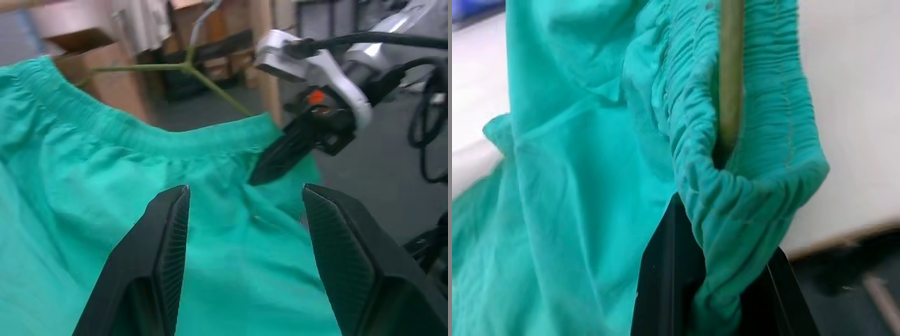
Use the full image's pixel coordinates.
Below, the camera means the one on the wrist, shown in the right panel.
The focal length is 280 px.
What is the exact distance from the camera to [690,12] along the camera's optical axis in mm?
82

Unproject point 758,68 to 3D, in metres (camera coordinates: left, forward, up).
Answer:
(-0.021, 0.068, 0.025)

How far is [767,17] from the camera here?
70 millimetres

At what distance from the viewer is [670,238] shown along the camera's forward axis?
0.064m

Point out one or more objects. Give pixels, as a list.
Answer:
- thin wire hanger (731,70)

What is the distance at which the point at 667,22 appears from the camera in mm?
97

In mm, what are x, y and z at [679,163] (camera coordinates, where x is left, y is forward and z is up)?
(-1, 62, 1)

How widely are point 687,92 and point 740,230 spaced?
34mm

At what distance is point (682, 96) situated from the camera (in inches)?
2.67

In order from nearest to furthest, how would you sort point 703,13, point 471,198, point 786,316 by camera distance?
1. point 786,316
2. point 703,13
3. point 471,198

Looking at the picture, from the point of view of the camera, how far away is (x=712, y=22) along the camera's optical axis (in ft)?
0.235

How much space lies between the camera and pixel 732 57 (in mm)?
63

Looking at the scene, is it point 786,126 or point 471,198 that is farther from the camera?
point 471,198

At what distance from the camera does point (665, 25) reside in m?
0.098

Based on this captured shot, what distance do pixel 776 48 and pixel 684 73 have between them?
25mm
